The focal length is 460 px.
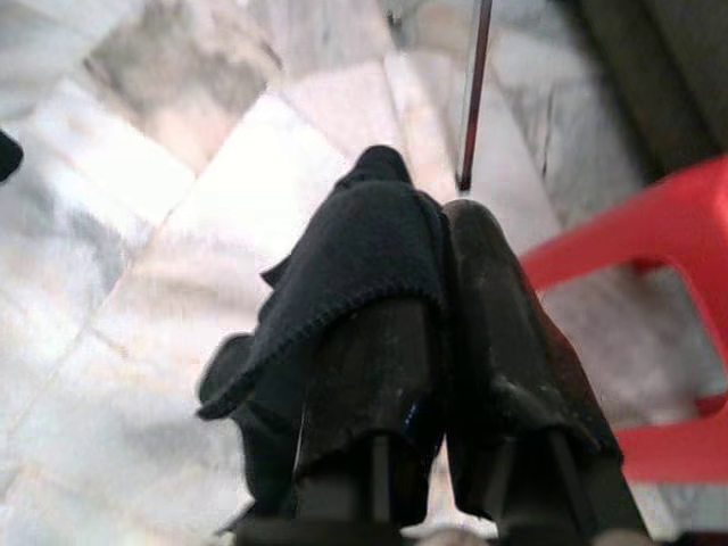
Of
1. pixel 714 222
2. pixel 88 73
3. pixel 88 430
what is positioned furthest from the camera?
pixel 88 73

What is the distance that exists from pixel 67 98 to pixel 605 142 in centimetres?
103.9

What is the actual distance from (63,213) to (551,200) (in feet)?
2.823

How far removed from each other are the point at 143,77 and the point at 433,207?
939 mm

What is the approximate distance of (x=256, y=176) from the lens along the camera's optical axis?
808 mm

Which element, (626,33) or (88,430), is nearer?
(88,430)

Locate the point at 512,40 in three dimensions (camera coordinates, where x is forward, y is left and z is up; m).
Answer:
(1.008, -0.325, 0.499)

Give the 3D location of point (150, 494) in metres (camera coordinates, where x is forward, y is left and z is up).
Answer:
(0.628, 0.294, -0.312)

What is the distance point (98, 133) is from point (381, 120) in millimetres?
506

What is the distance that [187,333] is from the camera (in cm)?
70.3

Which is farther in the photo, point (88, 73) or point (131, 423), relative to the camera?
point (88, 73)

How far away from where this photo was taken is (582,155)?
3.062ft

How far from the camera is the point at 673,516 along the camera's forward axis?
0.729m

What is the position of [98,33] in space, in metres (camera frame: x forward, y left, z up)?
(0.867, 0.504, 0.442)

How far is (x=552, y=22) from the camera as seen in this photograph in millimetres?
1046

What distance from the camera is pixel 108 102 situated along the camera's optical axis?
32.26 inches

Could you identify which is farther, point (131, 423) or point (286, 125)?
point (286, 125)

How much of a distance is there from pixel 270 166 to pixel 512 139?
1.579 feet

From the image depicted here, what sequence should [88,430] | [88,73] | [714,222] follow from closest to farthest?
[714,222]
[88,430]
[88,73]

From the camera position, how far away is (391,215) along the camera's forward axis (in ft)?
0.227

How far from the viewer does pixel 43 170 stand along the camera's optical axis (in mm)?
760

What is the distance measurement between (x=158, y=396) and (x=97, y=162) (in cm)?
41.3

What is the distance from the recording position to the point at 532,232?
0.858m
